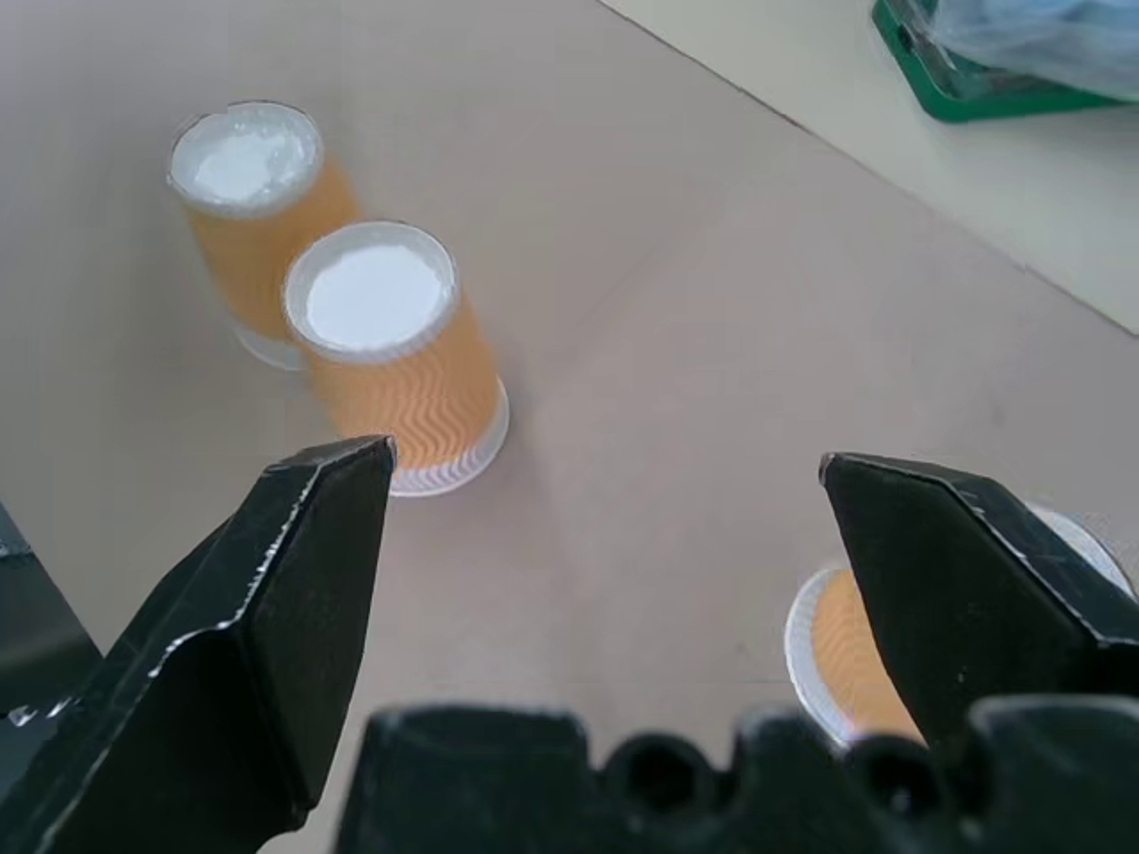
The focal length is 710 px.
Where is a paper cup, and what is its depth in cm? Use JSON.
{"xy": [255, 178], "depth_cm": 23.5}
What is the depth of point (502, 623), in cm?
24.7
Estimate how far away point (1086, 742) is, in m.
0.048
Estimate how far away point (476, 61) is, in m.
0.394
